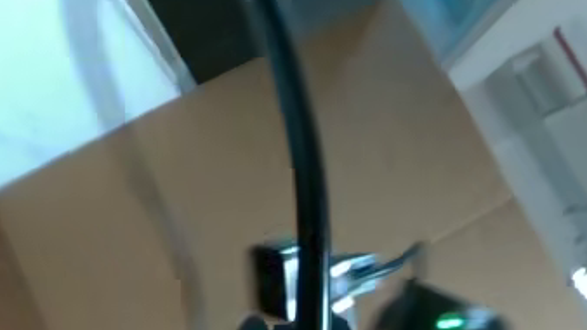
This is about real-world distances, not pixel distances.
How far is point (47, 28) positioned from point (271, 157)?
0.44 meters

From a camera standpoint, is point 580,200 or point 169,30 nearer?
point 169,30

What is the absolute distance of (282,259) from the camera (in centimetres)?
30.1

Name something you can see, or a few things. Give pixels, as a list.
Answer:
- cord (306, 151)

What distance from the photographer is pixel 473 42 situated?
213.6 centimetres

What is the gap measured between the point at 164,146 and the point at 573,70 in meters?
2.50

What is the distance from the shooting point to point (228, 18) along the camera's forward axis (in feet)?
2.65

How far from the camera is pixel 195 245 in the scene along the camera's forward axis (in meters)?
0.92

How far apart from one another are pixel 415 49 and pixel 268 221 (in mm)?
387

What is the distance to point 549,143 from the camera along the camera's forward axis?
284.6cm

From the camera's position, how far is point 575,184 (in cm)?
280.8

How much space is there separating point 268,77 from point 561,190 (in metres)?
2.33

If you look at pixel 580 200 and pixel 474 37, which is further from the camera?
pixel 580 200

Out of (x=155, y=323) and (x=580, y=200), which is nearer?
(x=155, y=323)

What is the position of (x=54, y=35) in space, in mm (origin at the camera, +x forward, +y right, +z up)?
(590, -251, 137)

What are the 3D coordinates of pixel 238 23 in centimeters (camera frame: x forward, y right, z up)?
(83.6, -8.1, 21.1)

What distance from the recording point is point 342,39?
3.173ft

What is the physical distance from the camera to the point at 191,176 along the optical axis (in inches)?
36.78
